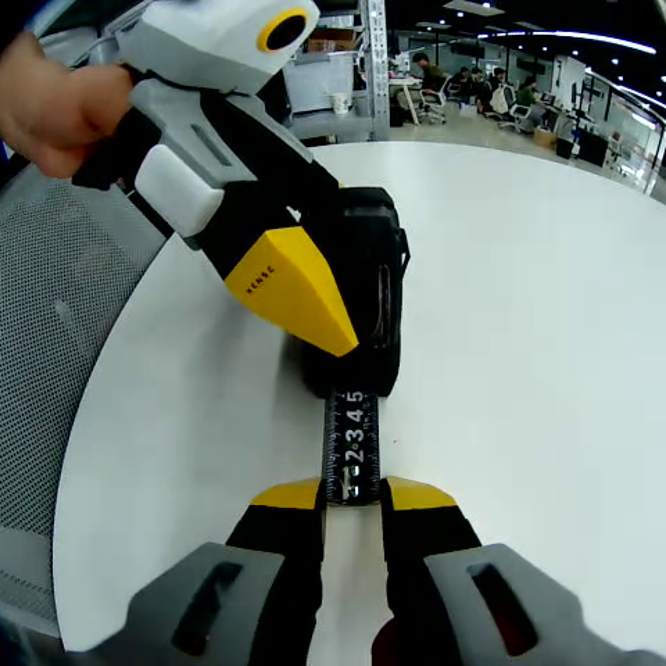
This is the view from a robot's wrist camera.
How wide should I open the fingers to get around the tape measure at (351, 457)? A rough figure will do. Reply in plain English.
Maybe 2cm.

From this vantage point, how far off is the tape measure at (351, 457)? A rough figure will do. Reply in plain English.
11cm or so.

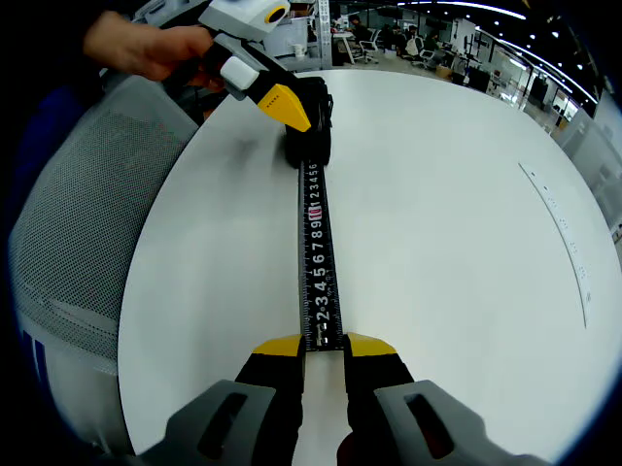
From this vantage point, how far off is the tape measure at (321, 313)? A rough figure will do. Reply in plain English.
12cm or so.

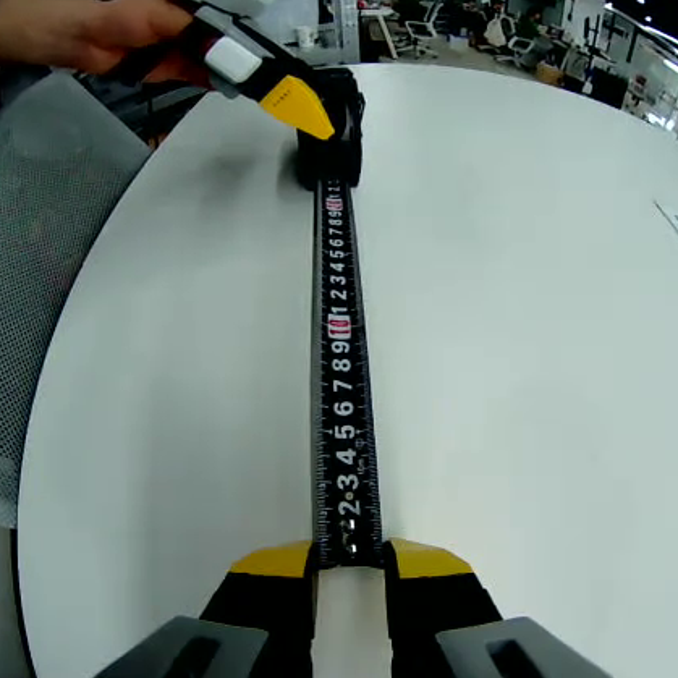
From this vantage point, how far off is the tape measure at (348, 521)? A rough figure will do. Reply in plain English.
11cm or so.

